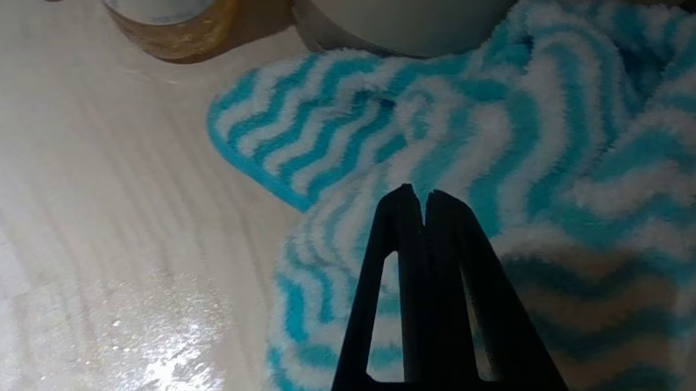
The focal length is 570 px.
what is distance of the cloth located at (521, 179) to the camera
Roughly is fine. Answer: 0.17 metres.
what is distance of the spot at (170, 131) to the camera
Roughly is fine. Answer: 0.31 metres.
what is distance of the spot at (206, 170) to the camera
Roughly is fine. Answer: 0.31 metres.
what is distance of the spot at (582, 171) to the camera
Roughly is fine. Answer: 0.16 metres.
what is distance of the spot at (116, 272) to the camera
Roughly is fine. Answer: 0.29 metres.
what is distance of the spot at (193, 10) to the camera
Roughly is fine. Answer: 0.29 metres.
